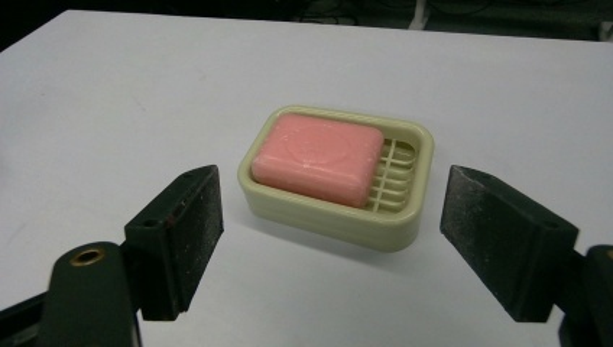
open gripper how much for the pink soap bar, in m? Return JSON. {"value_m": 0.074}
